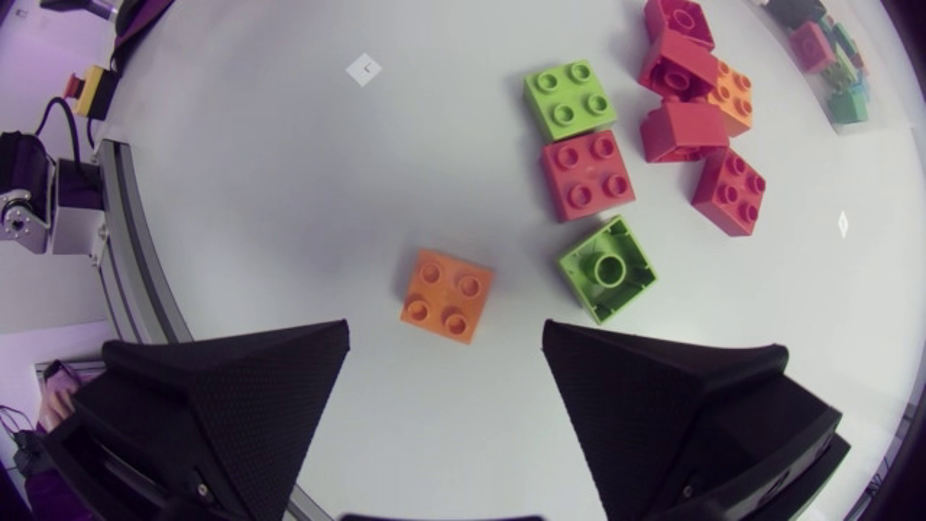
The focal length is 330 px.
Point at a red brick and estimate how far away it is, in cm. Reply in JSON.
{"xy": [588, 172], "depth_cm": 12.1}
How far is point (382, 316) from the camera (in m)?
0.155
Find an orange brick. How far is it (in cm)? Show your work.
Position in the image: (444, 295)
Opposite edges: (410, 283), (483, 308)
Size in the image = sqrt((483 - 410)^2 + (308 - 283)^2) = 77 px
True size: about 3.1 cm
Depth = focal length * true size / size in the image = 330 * 3.1 / 77 = 13.3 cm
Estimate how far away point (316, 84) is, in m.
0.164
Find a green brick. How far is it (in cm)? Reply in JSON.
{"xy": [608, 268], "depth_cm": 12.2}
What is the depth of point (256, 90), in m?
0.173
